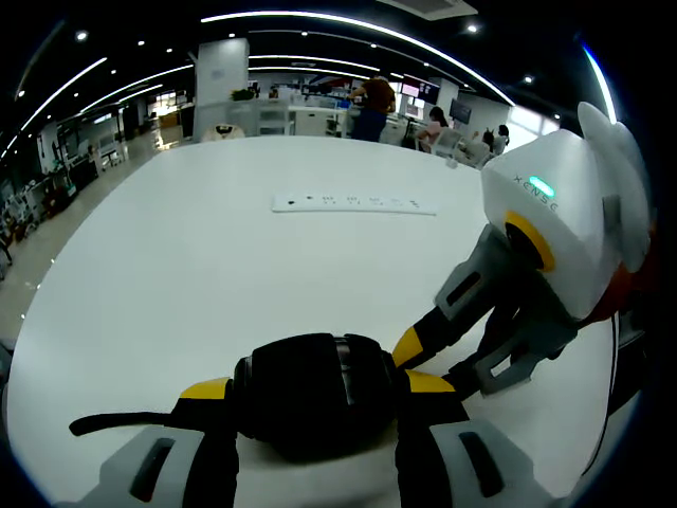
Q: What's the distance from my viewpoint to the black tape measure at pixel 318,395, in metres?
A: Its depth is about 0.070 m.
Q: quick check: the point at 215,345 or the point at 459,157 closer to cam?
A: The point at 215,345 is nearer.
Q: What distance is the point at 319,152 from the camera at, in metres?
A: The depth is 0.578 m.
